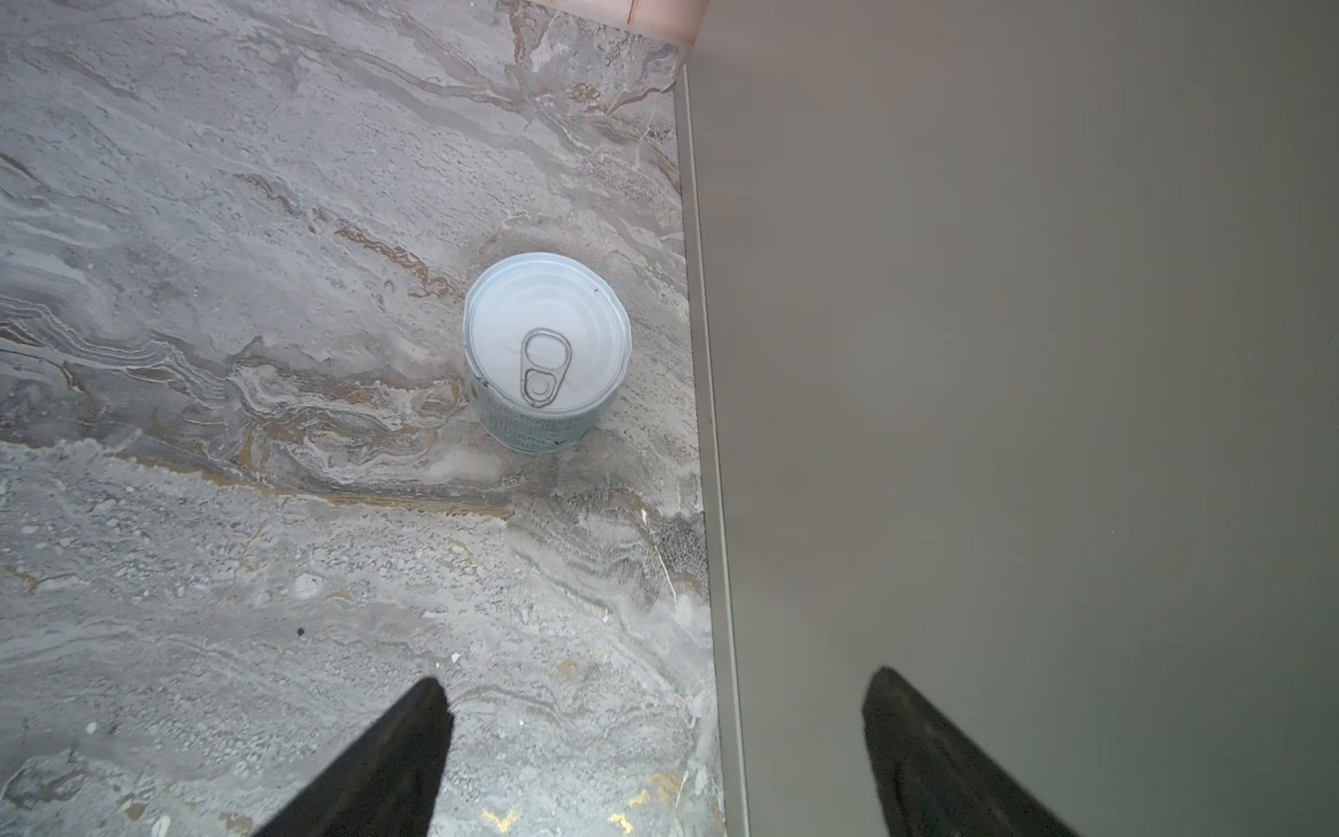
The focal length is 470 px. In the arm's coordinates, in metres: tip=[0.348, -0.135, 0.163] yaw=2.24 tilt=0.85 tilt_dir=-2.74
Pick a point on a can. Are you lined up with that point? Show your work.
Can: at (546, 318)
Where the gripper would land, going straight down: (559, 651)
Offset right in the image: about -0.023 m
Offset up in the image: about 0.133 m
Image right, in the arm's axes = (cos(yaw), sin(yaw)) = (cos(2.24), sin(2.24)) = (-0.620, 0.784)
Image up, in the arm's axes = (-sin(yaw), cos(yaw)) = (-0.784, -0.620)
Move = offset right * image right + offset up * image up = -0.023 * (-0.620, 0.784) + 0.133 * (-0.784, -0.620) = (-0.090, -0.100) m
Target = tip + move = (0.348, -0.135) + (-0.090, -0.100) = (0.258, -0.235) m
Distance to move = sqrt((-0.090)^2 + (-0.100)^2) = 0.135 m
Lined up (within 0.02 m)? 0.135 >= 0.02, so no
